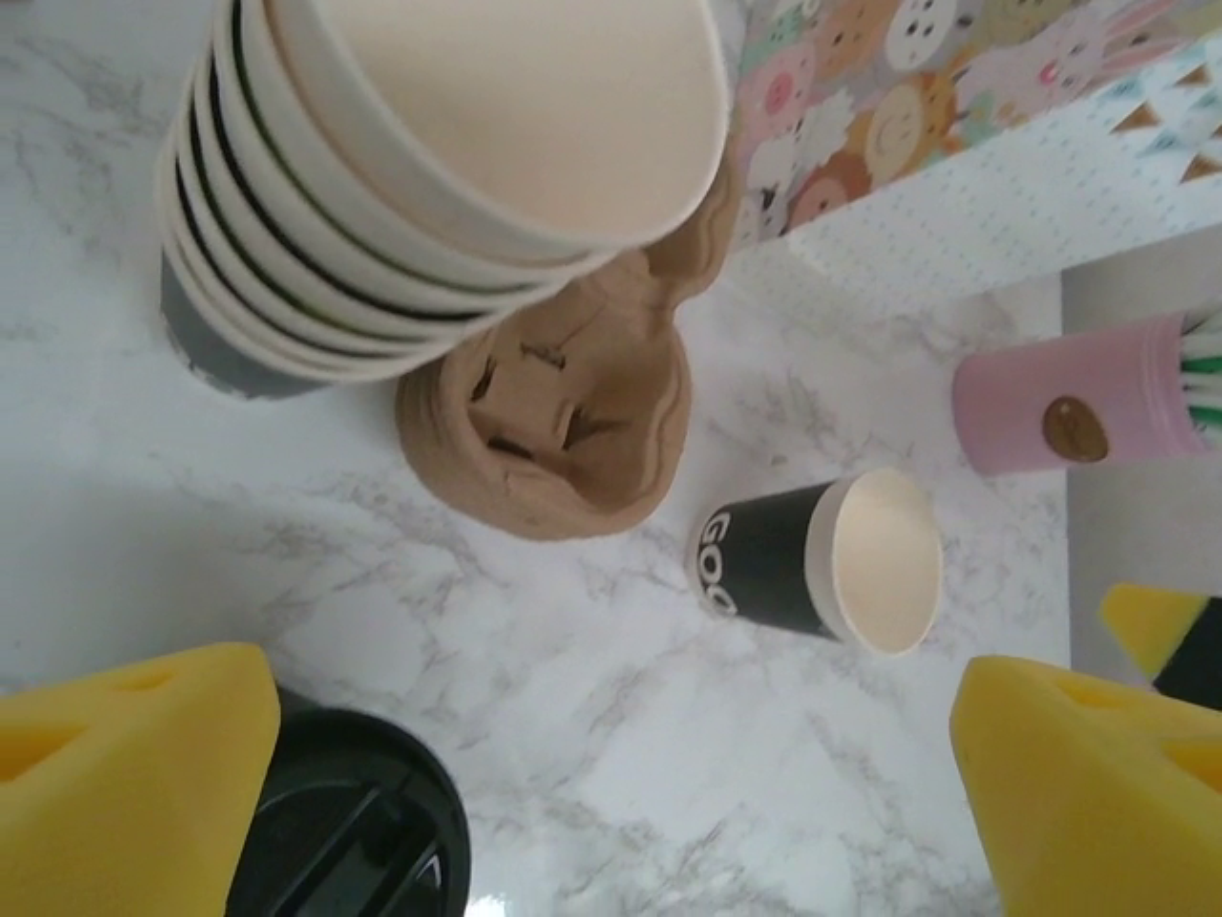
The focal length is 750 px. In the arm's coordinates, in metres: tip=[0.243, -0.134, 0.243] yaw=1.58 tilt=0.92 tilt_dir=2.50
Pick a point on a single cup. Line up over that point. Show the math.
Single cup: pixel (821, 558)
Where the gripper would land: (229, 613)
Error right in the picture ≈ 0.213 m
Error up in the picture ≈ 0.024 m
Picture right, in the arm's axes = (cos(yaw), sin(yaw)) = (cos(1.58), sin(1.58)) = (-0.009, 1.000)
Picture up, in the arm's axes = (-sin(yaw), cos(yaw)) = (-1.000, -0.009)
Move = error right * picture right + error up * picture up = 0.213 * (-0.009, 1.000) + 0.024 * (-1.000, -0.009) = (-0.026, 0.213) m
Target = tip + move = (0.243, -0.134) + (-0.026, 0.213) = (0.217, 0.079) m
Length of the move = sqrt((-0.026)^2 + 0.213^2) = 0.215 m
Lined up already (within 0.02 m)? 0.215 >= 0.02, so no
